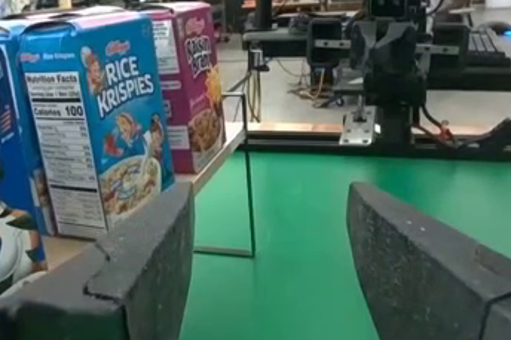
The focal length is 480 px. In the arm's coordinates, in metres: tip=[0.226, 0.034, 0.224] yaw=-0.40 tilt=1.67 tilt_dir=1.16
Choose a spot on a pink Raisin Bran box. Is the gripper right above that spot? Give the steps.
Pink Raisin Bran box: at (186, 52)
Going straight down, the gripper lands: below the picture
Error right in the picture ≈ -0.040 m
Error up in the picture ≈ 0.247 m
Picture right, in the arm's axes = (cos(yaw), sin(yaw)) = (cos(-0.40), sin(-0.40)) = (0.921, -0.389)
Picture up, in the arm's axes = (-sin(yaw), cos(yaw)) = (0.389, 0.921)
Move = error right · picture right + error up · picture up = -0.040 · (0.921, -0.389) + 0.247 · (0.389, 0.921) = (0.059, 0.243) m
New position = tip + move = (0.226, 0.034) + (0.059, 0.243) = (0.285, 0.277) m
Distance to move = √(0.059² + 0.243²) = 0.250 m
Lined up (within 0.02 m)? 0.250 ≥ 0.02, so no
